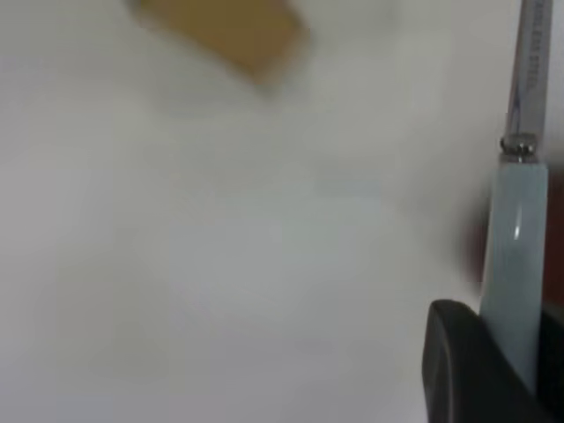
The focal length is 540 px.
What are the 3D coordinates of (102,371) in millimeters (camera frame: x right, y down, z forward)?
(-105, 87, 308)

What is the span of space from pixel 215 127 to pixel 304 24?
0.060 m

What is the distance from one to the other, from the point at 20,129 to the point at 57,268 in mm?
72

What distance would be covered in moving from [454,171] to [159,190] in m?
0.161

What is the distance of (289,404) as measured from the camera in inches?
14.53

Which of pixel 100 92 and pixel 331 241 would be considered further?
pixel 331 241

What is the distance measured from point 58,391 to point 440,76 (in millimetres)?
267

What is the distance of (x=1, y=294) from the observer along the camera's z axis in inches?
10.34

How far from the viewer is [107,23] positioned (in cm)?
21.4

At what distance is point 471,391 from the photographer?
89mm

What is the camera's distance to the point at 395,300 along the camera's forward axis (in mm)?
346

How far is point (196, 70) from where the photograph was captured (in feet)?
0.765

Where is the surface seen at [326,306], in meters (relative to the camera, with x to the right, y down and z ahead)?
(0.024, 0.054, 0.331)

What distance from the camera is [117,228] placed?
0.858 ft

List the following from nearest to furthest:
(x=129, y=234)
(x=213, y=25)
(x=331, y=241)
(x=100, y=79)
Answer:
(x=213, y=25)
(x=100, y=79)
(x=129, y=234)
(x=331, y=241)

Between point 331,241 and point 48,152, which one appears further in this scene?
point 331,241

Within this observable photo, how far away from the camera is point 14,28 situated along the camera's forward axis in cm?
20.6

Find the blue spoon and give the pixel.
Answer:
(512, 255)
